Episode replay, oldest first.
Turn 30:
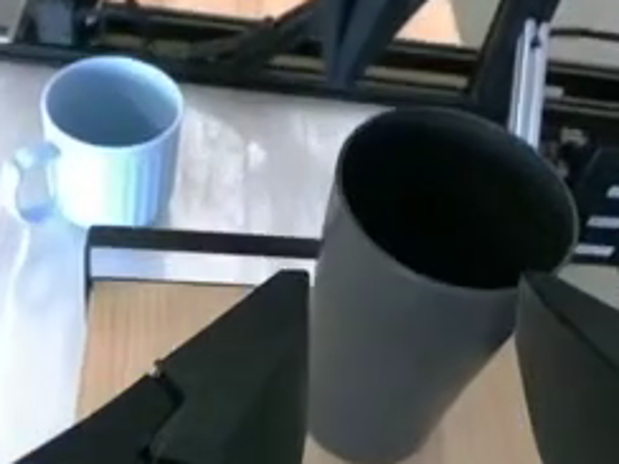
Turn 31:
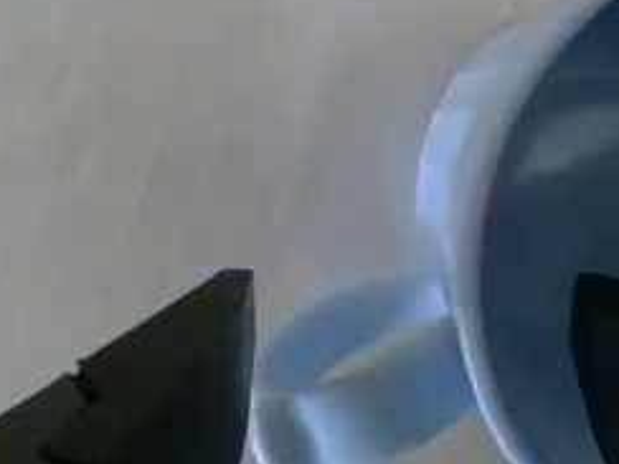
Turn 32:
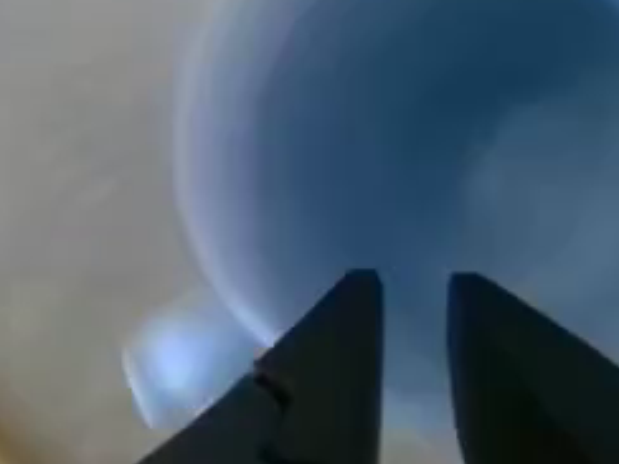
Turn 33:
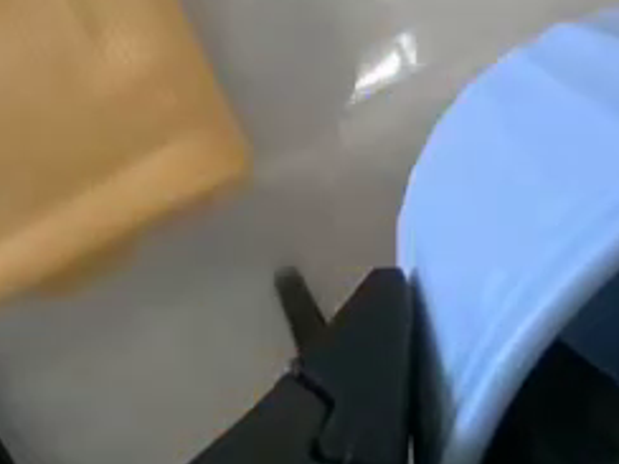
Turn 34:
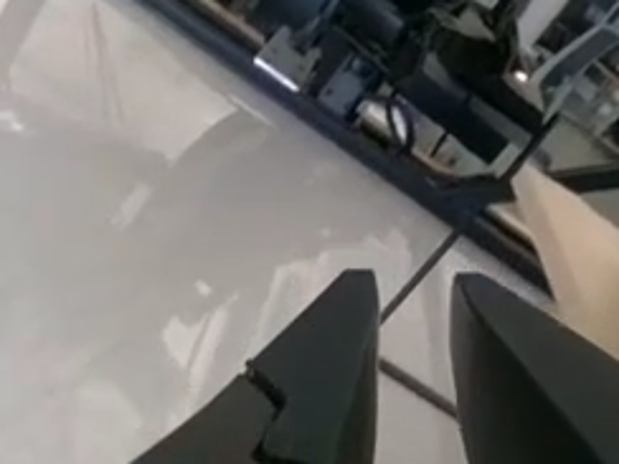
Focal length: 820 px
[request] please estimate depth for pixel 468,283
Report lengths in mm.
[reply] Roughly 105 millimetres.
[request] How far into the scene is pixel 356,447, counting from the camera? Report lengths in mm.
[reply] Approximately 72 millimetres.
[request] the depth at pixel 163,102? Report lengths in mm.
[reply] Pixel 163,102 sits about 590 millimetres away.
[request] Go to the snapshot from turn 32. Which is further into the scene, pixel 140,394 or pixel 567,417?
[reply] It would be pixel 140,394.
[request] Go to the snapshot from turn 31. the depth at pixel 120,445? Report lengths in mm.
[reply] Roughly 64 millimetres from the viewpoint.
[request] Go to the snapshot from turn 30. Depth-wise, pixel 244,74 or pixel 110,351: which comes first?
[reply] The closer one is pixel 110,351.
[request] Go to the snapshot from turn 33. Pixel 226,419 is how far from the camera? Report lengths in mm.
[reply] Around 397 millimetres.
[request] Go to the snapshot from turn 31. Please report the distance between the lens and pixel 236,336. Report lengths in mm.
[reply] 94 millimetres, roughly.
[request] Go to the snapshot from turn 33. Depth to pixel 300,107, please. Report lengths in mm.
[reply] Somewhere near 364 millimetres.
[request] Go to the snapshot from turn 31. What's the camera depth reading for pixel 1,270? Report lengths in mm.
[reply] Close to 188 millimetres.
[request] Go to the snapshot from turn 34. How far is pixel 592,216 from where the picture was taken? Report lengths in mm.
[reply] It's roughly 429 millimetres from the lens.
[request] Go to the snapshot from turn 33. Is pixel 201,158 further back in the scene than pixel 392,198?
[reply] no
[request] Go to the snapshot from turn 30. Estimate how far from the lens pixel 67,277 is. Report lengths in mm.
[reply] The camera is 551 millimetres from pixel 67,277.
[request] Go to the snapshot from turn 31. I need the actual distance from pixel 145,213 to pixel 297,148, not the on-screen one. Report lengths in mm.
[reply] Best guess: 37 millimetres.
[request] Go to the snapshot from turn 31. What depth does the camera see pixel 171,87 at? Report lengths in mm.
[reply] Roughly 182 millimetres from the viewpoint.
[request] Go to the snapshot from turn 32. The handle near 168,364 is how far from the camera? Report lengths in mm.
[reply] Somewhere near 247 millimetres.
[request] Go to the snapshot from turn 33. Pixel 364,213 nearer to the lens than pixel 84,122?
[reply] no
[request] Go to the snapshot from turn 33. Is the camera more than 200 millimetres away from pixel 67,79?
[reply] yes
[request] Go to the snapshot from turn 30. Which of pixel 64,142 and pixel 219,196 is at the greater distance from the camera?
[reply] Pixel 219,196 is deeper.
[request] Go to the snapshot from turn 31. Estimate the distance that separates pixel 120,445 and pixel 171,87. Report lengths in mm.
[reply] 129 millimetres
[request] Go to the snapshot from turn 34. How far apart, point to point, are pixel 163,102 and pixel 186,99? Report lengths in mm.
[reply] Roughly 33 millimetres in a straight line.
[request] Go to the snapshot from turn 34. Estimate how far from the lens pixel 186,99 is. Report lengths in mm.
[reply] Looks like 620 millimetres.
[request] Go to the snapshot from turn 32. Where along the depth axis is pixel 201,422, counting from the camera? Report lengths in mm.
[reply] 68 millimetres, roughly.
